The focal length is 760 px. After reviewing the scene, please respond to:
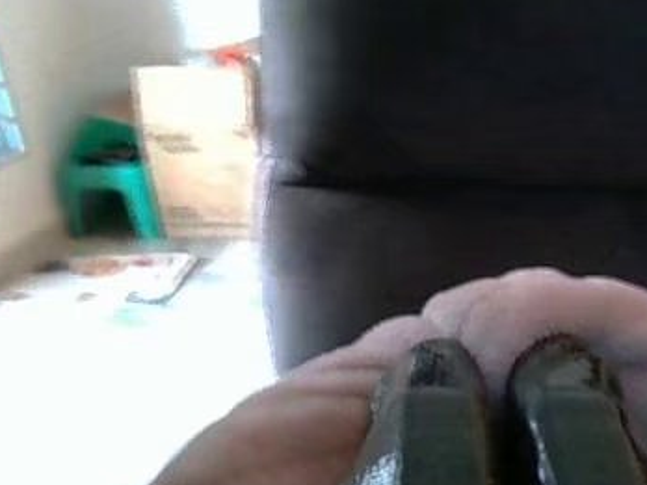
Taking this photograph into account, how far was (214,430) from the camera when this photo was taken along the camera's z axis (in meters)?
0.105

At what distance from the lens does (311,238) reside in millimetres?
565

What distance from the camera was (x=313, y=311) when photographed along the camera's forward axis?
557 mm

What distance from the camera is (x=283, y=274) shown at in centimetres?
57.7

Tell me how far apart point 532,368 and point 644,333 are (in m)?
0.025

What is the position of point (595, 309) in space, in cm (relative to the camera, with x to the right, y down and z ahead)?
(3.7, 0.9, 9.9)

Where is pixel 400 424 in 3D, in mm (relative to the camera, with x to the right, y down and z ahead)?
(7, 17, 69)

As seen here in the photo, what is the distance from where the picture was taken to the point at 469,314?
10.0 cm

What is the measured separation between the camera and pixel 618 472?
0.060m

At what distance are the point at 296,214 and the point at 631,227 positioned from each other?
24.1cm

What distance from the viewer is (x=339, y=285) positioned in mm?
547

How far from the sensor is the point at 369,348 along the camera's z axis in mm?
110

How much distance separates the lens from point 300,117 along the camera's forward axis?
55.5 centimetres

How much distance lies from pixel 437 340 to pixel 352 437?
18 mm

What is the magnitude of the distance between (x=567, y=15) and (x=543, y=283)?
0.409 metres

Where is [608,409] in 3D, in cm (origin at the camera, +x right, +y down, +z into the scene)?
(2.7, 1.6, 6.8)
